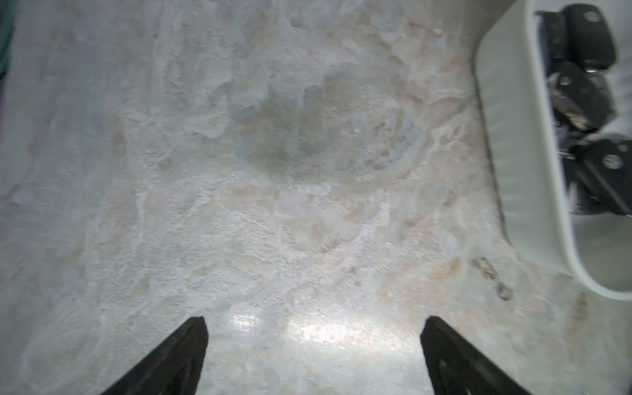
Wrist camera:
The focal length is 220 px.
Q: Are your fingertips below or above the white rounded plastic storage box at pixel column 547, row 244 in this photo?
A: below
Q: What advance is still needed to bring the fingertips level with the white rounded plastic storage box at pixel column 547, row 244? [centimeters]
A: 7.8 cm
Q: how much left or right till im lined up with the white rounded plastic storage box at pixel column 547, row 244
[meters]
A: right 0.185 m
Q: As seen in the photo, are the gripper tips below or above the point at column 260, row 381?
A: above
